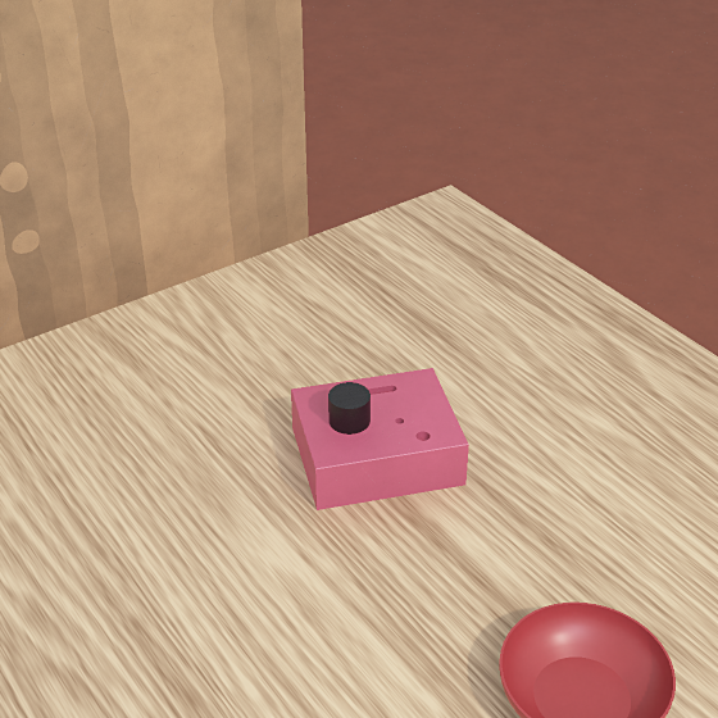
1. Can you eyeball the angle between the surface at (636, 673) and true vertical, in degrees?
56°.
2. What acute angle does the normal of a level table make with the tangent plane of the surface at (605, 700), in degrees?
90°.
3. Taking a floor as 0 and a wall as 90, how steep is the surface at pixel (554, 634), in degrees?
42°.
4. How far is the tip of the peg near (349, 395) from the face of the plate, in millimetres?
21mm.
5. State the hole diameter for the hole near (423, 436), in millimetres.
9mm.
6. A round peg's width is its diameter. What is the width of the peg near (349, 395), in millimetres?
26mm.
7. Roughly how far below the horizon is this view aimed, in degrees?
38°.
